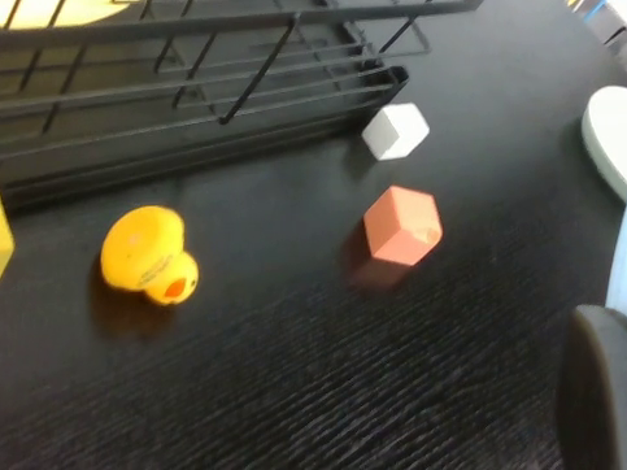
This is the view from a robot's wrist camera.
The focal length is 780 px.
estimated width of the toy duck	0.05 metres
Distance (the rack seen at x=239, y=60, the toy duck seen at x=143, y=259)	0.22 metres
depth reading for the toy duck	0.41 metres
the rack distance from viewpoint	0.59 metres
